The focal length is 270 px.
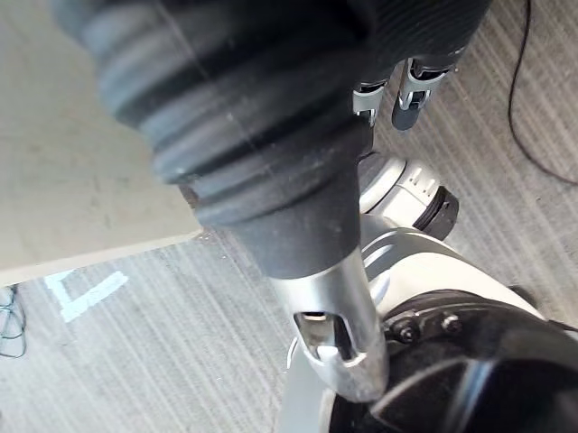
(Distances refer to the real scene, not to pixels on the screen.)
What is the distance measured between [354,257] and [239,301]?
66.8cm

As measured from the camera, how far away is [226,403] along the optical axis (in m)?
0.738

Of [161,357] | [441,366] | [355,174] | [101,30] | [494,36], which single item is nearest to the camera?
[101,30]

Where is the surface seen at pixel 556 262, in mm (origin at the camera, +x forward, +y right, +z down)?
(578, 587, 76)

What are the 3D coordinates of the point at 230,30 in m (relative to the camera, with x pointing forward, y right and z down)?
(0.043, -0.008, -0.031)

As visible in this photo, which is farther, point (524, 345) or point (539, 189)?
point (539, 189)

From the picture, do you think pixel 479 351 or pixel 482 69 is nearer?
pixel 479 351

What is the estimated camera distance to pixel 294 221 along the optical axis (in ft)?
0.197

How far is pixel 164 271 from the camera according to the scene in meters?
0.723

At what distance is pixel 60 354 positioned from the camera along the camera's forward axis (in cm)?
81.2

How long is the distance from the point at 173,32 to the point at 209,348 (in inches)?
31.16

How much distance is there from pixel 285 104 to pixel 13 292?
1.137m

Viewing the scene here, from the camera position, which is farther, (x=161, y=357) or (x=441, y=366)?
(x=161, y=357)

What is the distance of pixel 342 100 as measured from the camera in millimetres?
54

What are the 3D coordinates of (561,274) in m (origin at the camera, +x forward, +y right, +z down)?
(0.578, 0.599, 0.101)

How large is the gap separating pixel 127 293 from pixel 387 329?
81.3 centimetres

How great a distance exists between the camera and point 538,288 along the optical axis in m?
0.587

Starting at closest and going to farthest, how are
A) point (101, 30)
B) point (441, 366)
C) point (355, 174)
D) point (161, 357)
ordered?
point (101, 30), point (355, 174), point (441, 366), point (161, 357)

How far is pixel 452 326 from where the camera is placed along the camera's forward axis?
0.093 meters

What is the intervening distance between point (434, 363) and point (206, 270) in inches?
26.24

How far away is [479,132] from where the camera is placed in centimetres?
57.6

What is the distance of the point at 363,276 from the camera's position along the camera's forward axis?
0.238 feet

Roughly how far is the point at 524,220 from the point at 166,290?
0.856 meters
